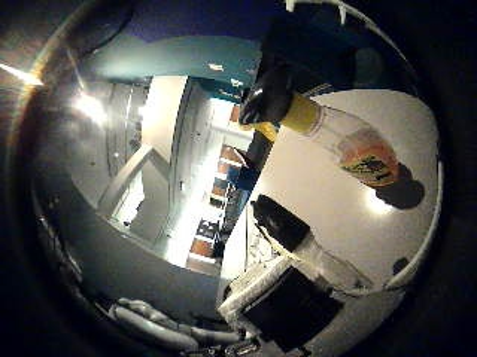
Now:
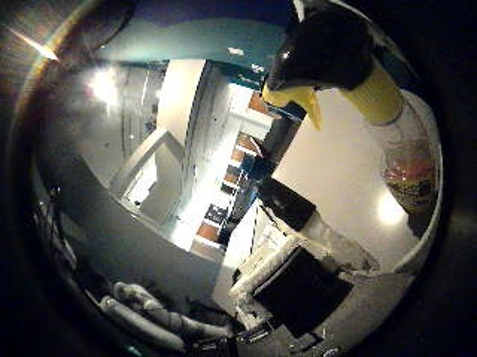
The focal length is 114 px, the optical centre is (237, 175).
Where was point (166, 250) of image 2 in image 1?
[161, 269]
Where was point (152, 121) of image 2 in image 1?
[137, 138]
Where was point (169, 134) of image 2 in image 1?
[154, 151]
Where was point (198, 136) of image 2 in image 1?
[183, 151]
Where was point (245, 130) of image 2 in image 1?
[228, 142]
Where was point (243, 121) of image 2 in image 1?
[226, 133]
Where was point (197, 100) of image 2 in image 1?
[180, 115]
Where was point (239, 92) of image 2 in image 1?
[220, 106]
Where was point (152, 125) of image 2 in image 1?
[137, 143]
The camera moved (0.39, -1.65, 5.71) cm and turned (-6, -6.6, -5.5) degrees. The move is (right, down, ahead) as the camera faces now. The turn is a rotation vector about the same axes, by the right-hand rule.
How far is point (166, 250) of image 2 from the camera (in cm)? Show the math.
In image 1: (161, 269)
Lens distortion: too large to triangulate
Depth ~ 169.5 cm
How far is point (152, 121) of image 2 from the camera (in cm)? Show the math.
In image 1: (137, 138)
Lens distortion: too large to triangulate
Depth ~ 337.8 cm
